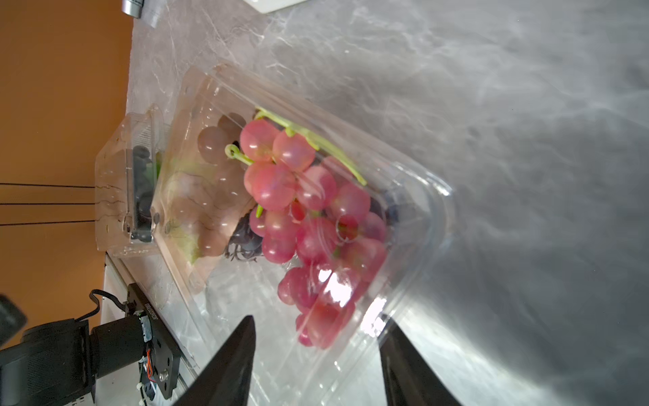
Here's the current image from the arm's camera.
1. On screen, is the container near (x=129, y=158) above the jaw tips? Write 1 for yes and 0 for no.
1
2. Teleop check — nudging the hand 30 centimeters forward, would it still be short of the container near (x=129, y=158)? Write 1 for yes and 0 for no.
0
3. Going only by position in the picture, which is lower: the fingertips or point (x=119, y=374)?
point (x=119, y=374)
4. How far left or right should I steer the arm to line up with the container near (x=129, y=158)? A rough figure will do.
18 centimeters left
